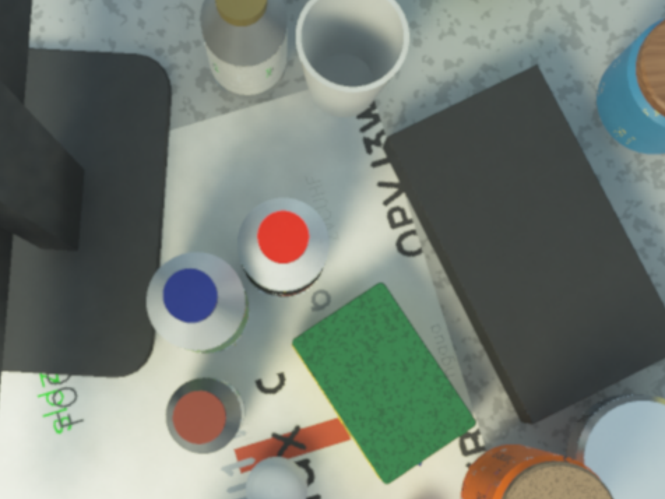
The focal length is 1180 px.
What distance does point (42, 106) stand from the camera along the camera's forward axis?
78.7cm

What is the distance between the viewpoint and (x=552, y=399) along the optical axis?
0.752 meters

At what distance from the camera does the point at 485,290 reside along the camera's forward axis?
0.758 meters

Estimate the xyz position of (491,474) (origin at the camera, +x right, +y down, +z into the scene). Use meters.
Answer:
(0.093, 0.133, 0.700)

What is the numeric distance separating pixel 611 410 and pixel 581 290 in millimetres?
78

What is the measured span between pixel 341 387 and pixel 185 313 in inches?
5.71

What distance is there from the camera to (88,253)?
30.58 inches

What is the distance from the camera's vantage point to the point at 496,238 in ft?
2.498

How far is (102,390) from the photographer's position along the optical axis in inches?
30.59

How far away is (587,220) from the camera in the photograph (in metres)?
0.765

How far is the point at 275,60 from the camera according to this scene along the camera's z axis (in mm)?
737

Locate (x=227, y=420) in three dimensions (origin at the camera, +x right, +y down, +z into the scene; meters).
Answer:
(-0.062, 0.099, 0.685)

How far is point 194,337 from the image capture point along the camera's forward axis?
67.2 cm

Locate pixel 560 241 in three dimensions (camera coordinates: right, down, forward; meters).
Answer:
(0.146, -0.005, 0.763)
